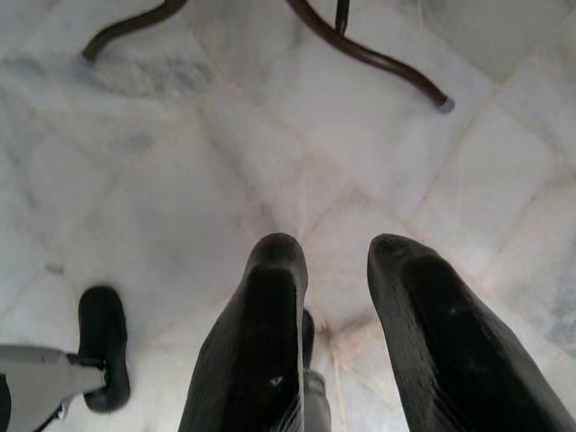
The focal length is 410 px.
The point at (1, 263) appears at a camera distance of 690 mm.
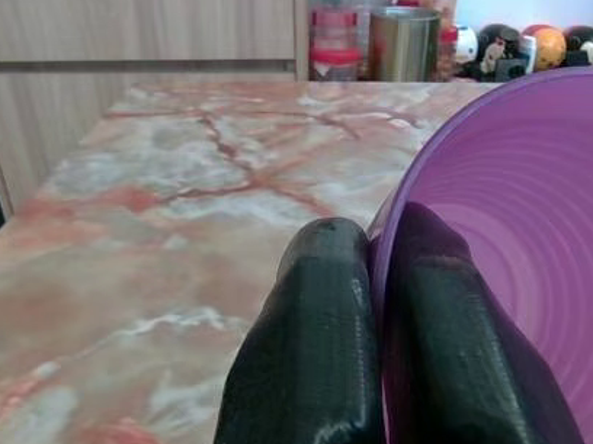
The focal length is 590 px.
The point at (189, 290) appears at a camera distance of 408 mm.
